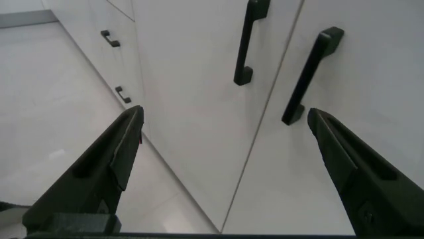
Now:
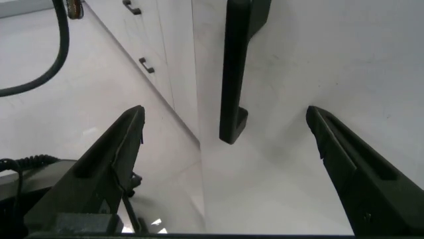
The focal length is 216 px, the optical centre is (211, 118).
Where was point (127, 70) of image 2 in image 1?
[102, 95]
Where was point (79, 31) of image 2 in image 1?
[51, 51]
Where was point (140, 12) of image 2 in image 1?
[118, 45]
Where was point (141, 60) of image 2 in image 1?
[117, 89]
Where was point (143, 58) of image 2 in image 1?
[119, 86]
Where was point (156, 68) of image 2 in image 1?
[133, 97]
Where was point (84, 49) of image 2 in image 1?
[56, 71]
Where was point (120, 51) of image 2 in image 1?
[96, 74]
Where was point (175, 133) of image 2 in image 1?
[152, 163]
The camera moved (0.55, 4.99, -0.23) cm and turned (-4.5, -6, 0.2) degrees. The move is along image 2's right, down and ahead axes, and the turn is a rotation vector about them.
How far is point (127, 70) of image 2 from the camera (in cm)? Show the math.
In image 1: (102, 95)
Lens distortion: small
Corrected for the turn = (102, 95) rotated by (4.5, 6, -0.2) degrees = (128, 79)
Disparity in y = 79 - 70 = 9 px, too small to triangulate
Depth by eye ≈ 115.6 cm
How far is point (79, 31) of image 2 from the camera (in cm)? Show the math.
In image 1: (51, 51)
Lens distortion: small
Corrected for the turn = (51, 51) rotated by (4.5, 6, -0.2) degrees = (80, 38)
Disparity in y = 38 - 31 = 7 px, too small to triangulate
Depth by eye ≈ 143.7 cm
